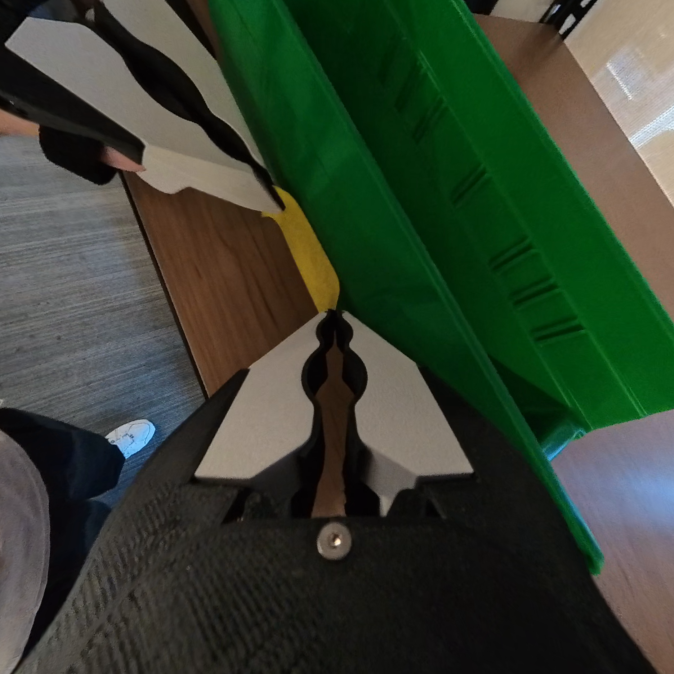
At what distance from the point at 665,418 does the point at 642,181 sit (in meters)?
0.32

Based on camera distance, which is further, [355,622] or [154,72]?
[154,72]

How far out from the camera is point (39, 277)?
1.16m

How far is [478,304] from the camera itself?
0.19 metres

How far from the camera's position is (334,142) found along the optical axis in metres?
0.11

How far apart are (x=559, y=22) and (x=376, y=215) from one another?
600mm

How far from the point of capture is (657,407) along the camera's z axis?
0.14m

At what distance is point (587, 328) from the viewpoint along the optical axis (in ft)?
0.48

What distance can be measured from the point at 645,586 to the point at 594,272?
0.23 m

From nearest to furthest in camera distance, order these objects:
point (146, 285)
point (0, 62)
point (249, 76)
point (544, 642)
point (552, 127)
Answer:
point (544, 642) → point (0, 62) → point (249, 76) → point (552, 127) → point (146, 285)

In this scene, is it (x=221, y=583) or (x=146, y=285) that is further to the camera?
(x=146, y=285)

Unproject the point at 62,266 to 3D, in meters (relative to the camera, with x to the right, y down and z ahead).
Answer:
(-1.118, -0.290, 1.196)

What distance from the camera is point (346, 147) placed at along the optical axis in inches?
4.33

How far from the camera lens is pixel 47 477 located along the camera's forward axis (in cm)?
42.1

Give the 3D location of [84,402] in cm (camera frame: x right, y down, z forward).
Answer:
(-94.1, 24.3, 109.0)

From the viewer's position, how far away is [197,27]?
0.13 m

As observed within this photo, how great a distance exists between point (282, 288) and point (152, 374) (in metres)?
1.25

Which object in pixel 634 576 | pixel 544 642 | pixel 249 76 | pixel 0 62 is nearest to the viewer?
pixel 544 642

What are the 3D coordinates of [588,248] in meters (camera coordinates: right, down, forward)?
(0.121, -0.043, 0.139)

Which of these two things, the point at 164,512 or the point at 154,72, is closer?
the point at 164,512

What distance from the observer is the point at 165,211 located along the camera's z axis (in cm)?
17.1

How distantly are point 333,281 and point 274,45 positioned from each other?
0.10 meters

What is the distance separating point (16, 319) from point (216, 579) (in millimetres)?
1588
